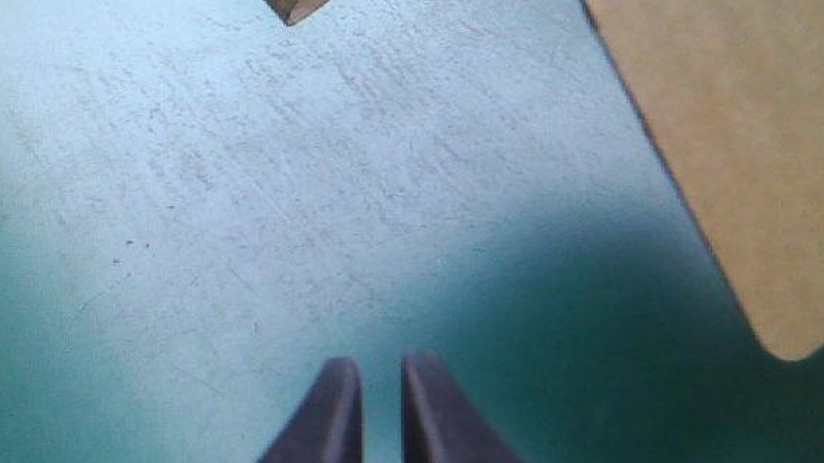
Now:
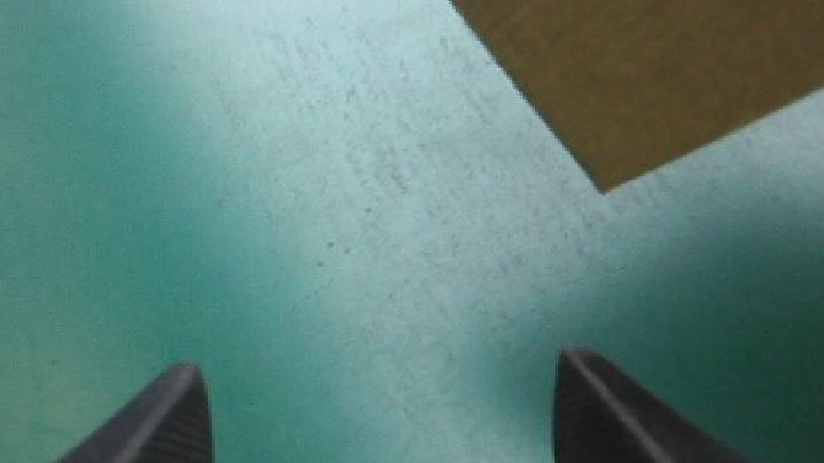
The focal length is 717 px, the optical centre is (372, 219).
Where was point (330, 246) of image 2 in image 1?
[129, 243]
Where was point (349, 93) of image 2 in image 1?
[153, 110]
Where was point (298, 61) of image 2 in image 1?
[101, 88]
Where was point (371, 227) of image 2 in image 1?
[173, 221]
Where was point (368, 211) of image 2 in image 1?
[170, 208]
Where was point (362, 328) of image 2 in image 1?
[162, 314]
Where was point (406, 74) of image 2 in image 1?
[211, 91]
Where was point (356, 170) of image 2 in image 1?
[159, 173]
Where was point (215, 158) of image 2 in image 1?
[5, 178]
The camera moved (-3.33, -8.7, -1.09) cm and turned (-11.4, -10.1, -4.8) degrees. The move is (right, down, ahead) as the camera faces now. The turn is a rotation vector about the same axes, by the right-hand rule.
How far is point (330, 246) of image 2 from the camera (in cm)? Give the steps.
Match in image 1: (129, 243)
Lens distortion: small
With the camera's turn undone = (129, 243) rotated by (11.4, 10.1, 4.8) degrees = (266, 86)
Disparity in y = 86 - 246 = -160 px
Pixels from centre = 86 - 219 = -133 px
Depth = (focal length × move down - pixels from centre × move ahead) / disparity = (717 × (-8.7) - (-133) × (-1.09)) / (-160) = (-6237.9 - 144.97) / (-160) = -6382.87 / (-160) = 39.9 cm
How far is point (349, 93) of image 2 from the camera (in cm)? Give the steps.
Match in image 1: (153, 110)
Lens distortion: small
With the camera's turn undone = (153, 110) rotated by (11.4, 10.1, 4.8) degrees = (294, -49)
Disparity in y = -49 - 93 = -142 px
Pixels from centre = -49 - 219 = -268 px
Depth = (focal length × move down - pixels from centre × move ahead) / disparity = (717 × (-8.7) - (-268) × (-1.09)) / (-142) = (-6237.9 - 292.12) / (-142) = -6530.02 / (-142) = 46.0 cm
